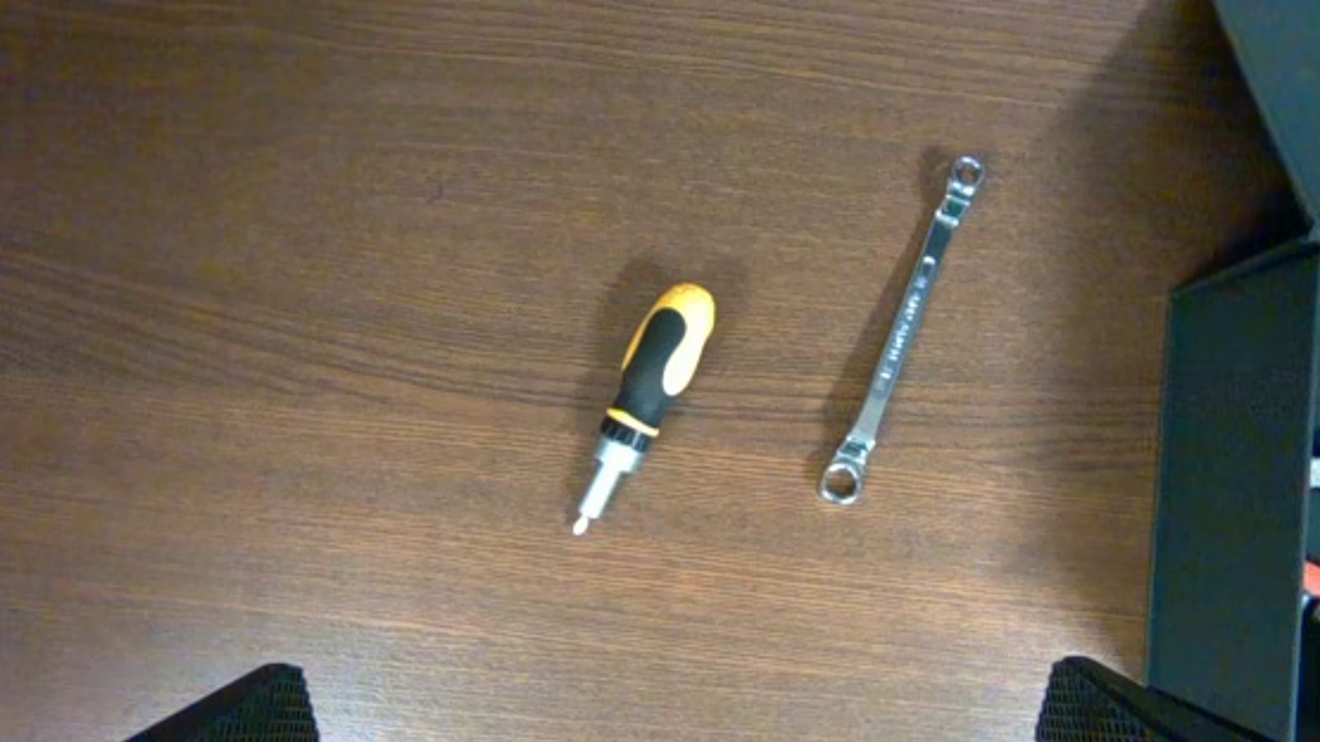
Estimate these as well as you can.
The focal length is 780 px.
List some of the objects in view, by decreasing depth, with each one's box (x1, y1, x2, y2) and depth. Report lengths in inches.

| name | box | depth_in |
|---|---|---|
| silver wrench | [818, 157, 985, 504] | 13.8 |
| yellow black screwdriver | [573, 283, 716, 535] | 12.8 |

